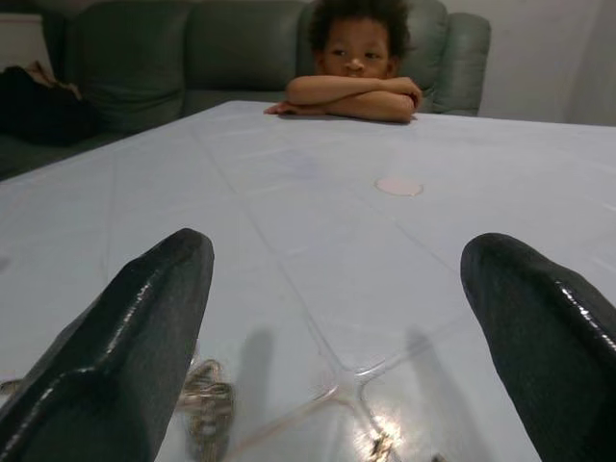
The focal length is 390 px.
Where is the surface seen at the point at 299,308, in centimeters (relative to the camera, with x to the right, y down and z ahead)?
(-0.4, 4.9, 22.9)

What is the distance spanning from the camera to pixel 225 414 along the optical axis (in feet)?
0.54

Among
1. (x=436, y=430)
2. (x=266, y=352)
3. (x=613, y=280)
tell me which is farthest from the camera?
(x=613, y=280)

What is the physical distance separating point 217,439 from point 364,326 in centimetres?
9.6

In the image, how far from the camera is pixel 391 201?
0.37 m

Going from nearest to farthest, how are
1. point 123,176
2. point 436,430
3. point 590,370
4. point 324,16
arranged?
1. point 590,370
2. point 436,430
3. point 123,176
4. point 324,16

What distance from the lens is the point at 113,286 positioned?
0.224 ft

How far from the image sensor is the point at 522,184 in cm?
41.1

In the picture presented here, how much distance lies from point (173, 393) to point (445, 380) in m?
0.15

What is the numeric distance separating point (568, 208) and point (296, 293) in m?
0.28

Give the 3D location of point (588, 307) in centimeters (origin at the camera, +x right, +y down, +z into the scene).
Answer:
(4.7, 1.4, 6.5)

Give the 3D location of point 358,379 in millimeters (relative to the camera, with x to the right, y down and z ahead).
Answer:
(25, 74, 186)

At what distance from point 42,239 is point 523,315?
0.32m

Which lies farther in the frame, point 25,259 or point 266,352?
point 25,259

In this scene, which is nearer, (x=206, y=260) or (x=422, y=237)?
(x=206, y=260)

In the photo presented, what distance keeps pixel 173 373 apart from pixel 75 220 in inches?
11.25

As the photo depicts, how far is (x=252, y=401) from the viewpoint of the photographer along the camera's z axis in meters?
0.17

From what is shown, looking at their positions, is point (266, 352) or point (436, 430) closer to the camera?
point (436, 430)

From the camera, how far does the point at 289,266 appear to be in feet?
0.88

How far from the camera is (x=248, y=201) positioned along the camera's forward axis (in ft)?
1.17

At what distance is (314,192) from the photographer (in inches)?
14.90

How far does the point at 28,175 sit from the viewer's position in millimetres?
395

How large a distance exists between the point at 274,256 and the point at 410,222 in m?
0.12
